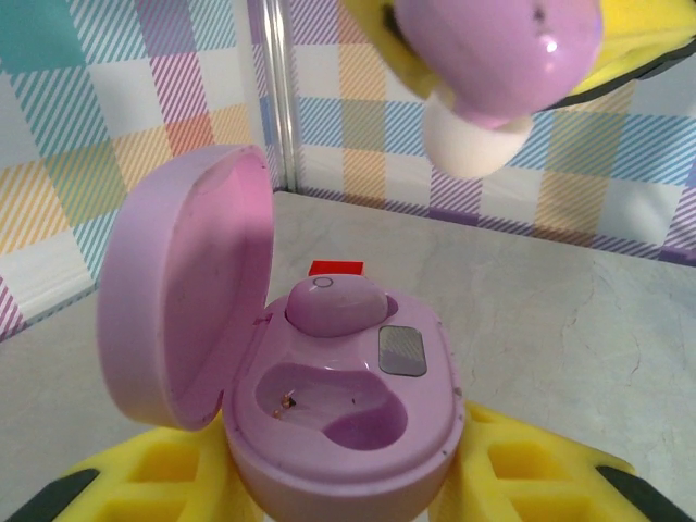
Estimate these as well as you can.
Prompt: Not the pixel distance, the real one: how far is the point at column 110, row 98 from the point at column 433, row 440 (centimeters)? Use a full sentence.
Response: The Euclidean distance from the point at column 110, row 98 to the point at column 433, row 440 measures 61.3 cm.

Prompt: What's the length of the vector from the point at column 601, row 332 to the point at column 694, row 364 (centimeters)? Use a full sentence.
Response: Going straight from the point at column 601, row 332 to the point at column 694, row 364 covers 7.6 cm.

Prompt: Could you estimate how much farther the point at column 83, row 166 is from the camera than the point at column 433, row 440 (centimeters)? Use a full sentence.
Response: Seen from the camera, the point at column 83, row 166 lies further off than the point at column 433, row 440 by about 46.4 cm.

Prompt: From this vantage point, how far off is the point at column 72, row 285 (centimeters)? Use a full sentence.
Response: Measured from the camera, the point at column 72, row 285 is 54.0 cm away.

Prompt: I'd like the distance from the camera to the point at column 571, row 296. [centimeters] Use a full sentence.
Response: The z-distance from the camera to the point at column 571, row 296 is 48.8 cm.

